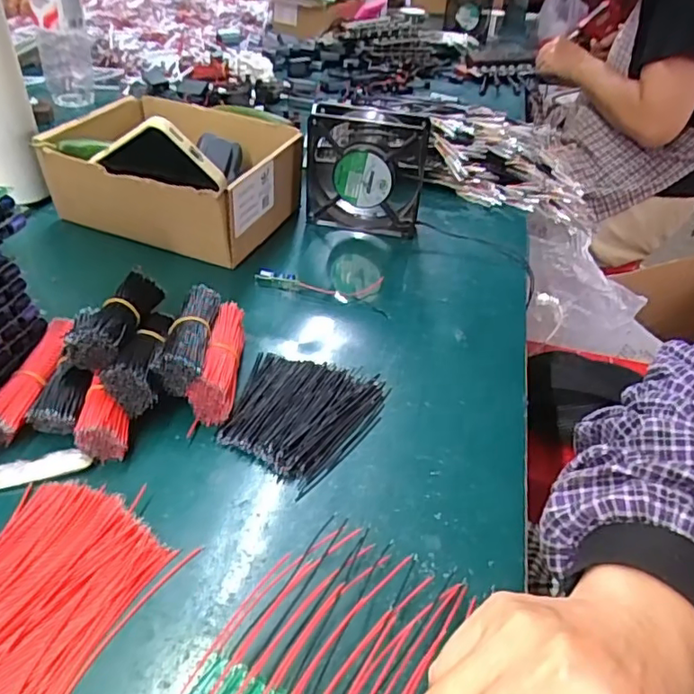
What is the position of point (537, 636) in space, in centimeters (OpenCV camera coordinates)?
(7.0, 10.6, 21.2)

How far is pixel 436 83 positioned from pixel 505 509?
97.6 cm

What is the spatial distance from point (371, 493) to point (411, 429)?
2.48 inches

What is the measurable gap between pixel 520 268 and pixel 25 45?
0.967 m

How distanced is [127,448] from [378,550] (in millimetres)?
173

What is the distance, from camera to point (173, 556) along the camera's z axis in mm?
321

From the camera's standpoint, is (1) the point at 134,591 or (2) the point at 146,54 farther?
(2) the point at 146,54

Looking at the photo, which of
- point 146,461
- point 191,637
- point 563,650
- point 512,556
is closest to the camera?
point 563,650

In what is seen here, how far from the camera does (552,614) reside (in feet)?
0.741

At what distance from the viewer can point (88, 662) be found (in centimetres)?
27.7

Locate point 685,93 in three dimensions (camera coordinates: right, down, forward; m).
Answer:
(0.546, -0.408, 0.929)

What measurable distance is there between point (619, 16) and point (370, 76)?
0.545 m

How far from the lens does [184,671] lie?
0.908 ft

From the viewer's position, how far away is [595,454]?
0.343 metres

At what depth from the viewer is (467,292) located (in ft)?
1.801

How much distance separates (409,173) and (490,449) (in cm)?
42.7

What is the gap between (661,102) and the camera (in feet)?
3.096

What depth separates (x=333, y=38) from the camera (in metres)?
1.203

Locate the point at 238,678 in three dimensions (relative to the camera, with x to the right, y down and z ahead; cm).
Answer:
(-5.0, 15.2, 26.4)

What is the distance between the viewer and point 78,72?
923mm

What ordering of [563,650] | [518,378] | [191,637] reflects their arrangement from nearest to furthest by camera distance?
[563,650] → [191,637] → [518,378]

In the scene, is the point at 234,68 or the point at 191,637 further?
the point at 234,68

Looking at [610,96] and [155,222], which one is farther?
[610,96]
